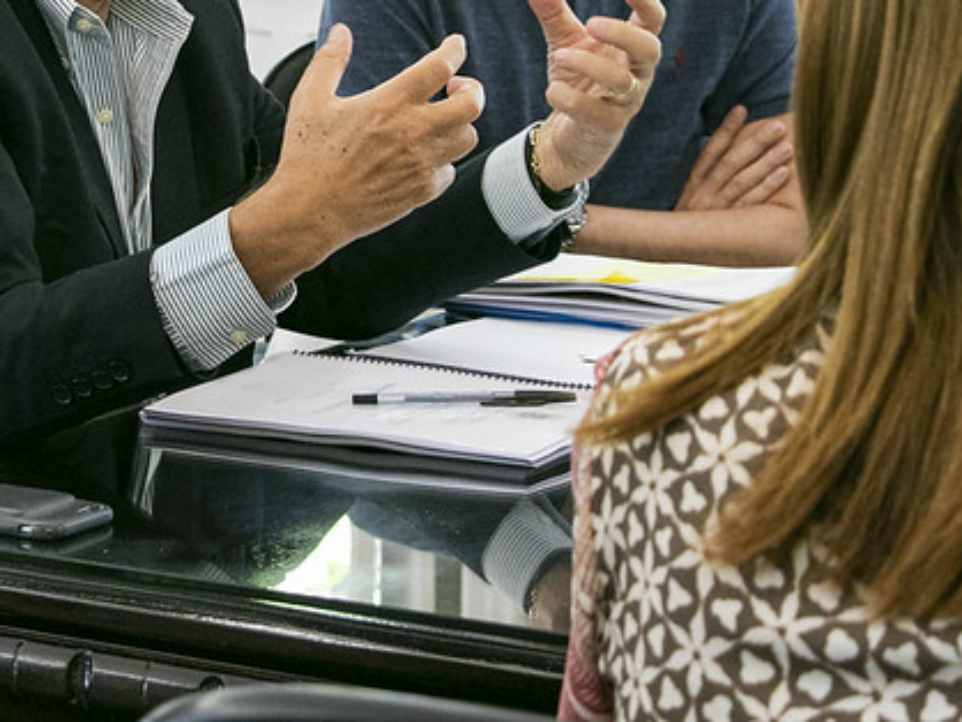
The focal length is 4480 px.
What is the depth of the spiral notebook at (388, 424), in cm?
260.0
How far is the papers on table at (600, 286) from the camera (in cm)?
288.7
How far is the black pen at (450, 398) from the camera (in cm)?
259.2
